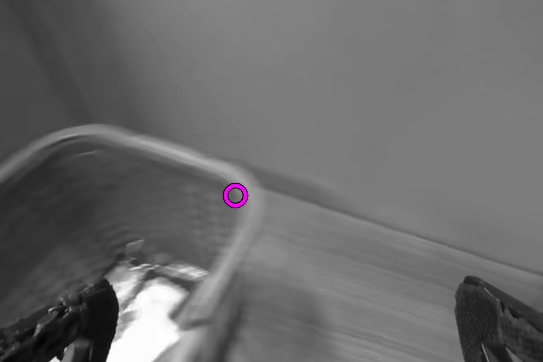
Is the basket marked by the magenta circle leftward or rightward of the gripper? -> left
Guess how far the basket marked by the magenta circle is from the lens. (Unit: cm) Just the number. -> 38.1
